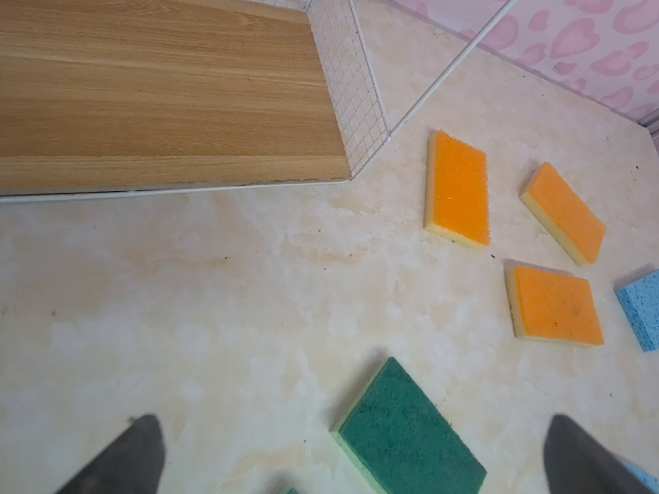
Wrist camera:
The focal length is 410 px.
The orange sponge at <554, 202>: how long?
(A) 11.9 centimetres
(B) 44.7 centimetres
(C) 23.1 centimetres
(A) 11.9 centimetres
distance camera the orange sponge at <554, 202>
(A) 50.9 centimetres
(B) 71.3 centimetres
(A) 50.9 centimetres
